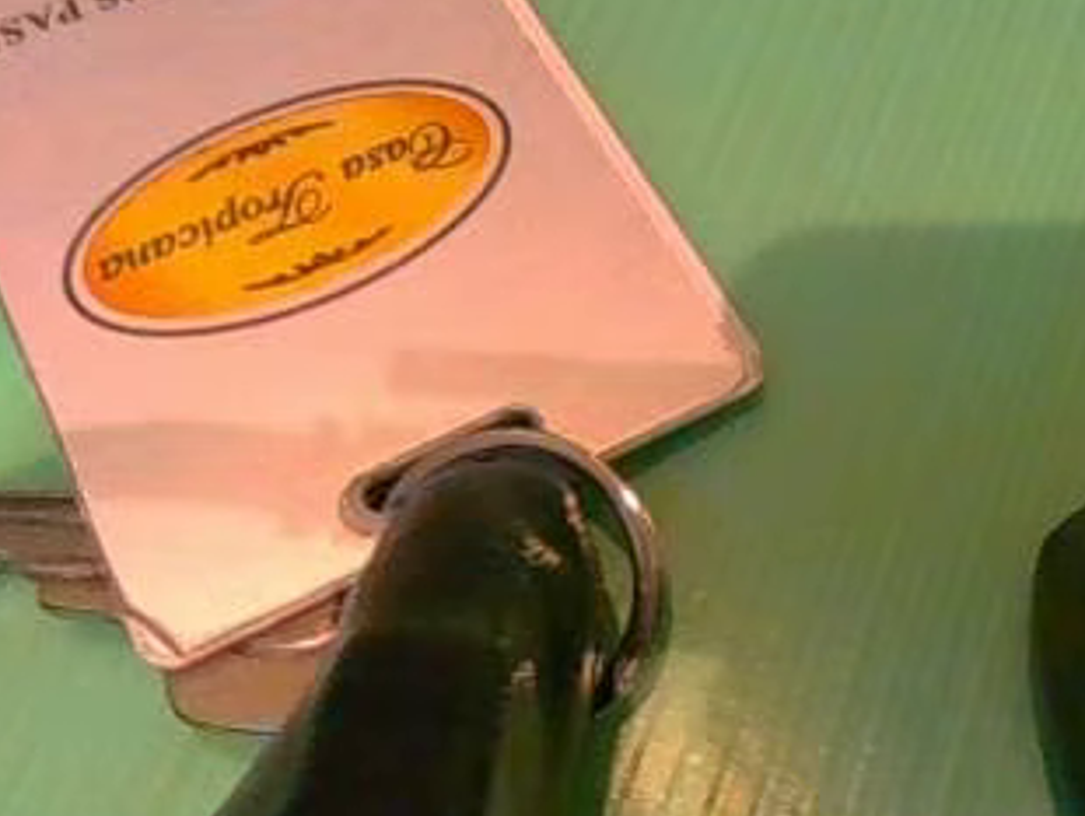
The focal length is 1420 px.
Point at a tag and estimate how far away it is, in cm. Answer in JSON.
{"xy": [306, 208], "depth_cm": 11.7}
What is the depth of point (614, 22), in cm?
12.9
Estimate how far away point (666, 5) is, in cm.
13.1
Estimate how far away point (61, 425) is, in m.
0.109
